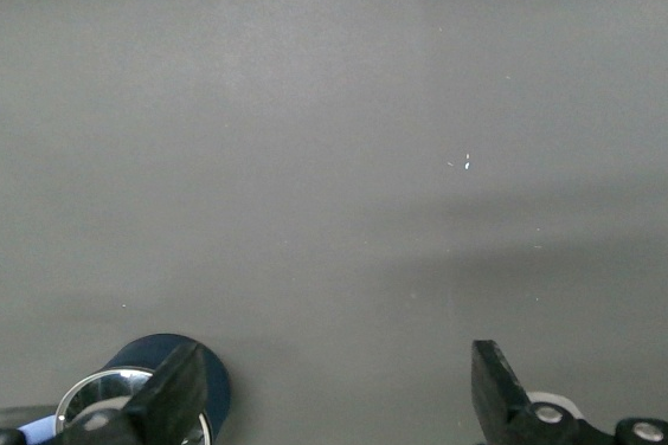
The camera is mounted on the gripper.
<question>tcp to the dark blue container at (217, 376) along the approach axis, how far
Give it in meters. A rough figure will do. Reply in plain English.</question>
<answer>Looking down the gripper's axis, the fingertips are behind the dark blue container at (217, 376) by 0.37 m.</answer>
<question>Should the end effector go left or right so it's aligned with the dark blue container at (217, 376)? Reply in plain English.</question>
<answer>With respect to the fingers, the dark blue container at (217, 376) is located on the left.</answer>
